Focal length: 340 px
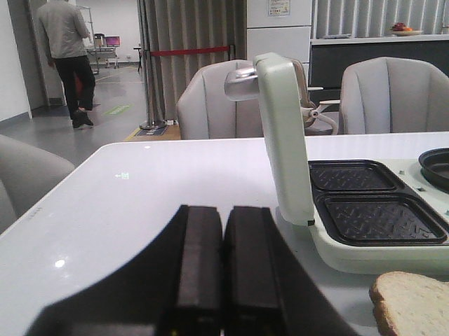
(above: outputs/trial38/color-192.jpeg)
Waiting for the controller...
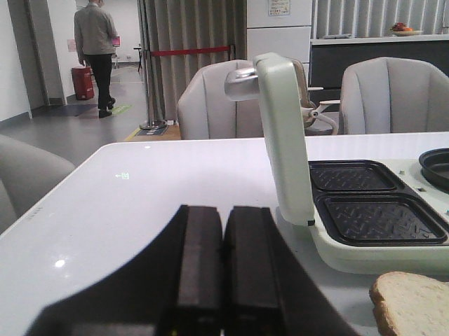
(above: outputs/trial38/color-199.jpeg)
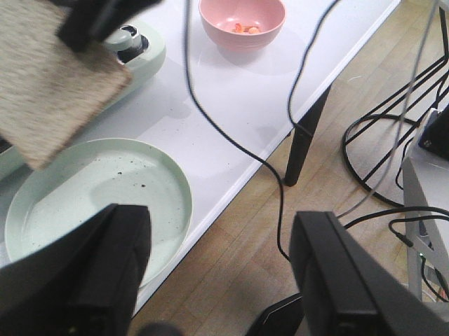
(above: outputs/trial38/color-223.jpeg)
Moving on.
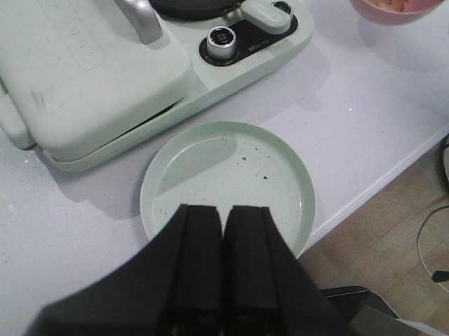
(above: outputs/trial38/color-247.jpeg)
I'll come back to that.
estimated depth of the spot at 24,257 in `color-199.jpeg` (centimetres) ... 45.9
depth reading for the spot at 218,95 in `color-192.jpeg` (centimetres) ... 142.8
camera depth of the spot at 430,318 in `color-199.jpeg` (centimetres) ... 29.0
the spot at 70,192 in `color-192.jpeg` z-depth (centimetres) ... 65.1
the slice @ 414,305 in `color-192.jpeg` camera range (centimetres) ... 30.0
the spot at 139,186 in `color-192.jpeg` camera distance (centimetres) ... 66.7
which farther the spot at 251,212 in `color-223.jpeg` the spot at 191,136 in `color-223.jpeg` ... spot at 251,212 in `color-223.jpeg`
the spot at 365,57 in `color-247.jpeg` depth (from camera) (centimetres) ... 48.7
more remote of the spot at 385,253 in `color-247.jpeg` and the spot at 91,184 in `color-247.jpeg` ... spot at 385,253 in `color-247.jpeg`
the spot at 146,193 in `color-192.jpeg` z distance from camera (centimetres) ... 63.5
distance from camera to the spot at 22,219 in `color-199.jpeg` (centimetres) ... 56.0
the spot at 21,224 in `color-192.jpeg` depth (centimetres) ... 54.5
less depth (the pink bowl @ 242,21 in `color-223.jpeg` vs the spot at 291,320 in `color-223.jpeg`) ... pink bowl @ 242,21 in `color-223.jpeg`
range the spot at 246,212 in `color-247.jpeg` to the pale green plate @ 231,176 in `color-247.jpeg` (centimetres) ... 28.2
